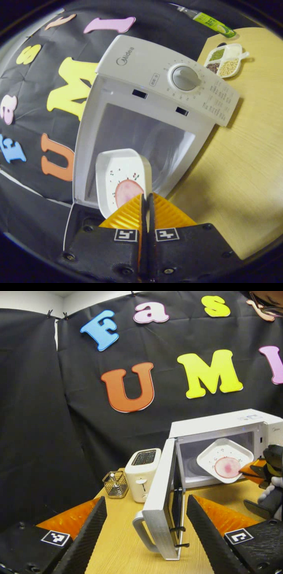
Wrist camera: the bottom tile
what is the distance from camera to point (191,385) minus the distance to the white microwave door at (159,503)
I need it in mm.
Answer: 594 millimetres
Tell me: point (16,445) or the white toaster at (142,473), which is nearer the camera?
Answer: The white toaster at (142,473)
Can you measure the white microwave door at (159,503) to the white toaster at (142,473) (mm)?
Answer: 290 millimetres
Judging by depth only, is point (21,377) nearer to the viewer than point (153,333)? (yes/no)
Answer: Yes
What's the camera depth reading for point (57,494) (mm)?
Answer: 739 millimetres
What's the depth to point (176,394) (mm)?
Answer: 799 millimetres
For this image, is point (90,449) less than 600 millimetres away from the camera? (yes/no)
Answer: No
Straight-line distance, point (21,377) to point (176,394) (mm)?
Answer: 831 millimetres
